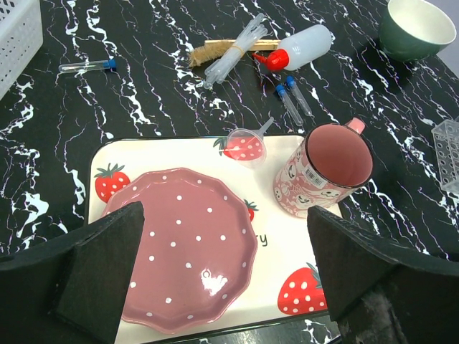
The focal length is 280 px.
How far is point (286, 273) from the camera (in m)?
0.366
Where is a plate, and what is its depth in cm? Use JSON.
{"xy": [195, 258], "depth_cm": 34.5}
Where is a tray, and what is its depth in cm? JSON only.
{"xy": [284, 254], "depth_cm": 37.7}
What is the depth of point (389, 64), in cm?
61.2
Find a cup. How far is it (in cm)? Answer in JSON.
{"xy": [330, 165], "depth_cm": 32.9}
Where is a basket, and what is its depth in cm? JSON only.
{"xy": [21, 34], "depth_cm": 38.6}
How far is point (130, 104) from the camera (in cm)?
44.3
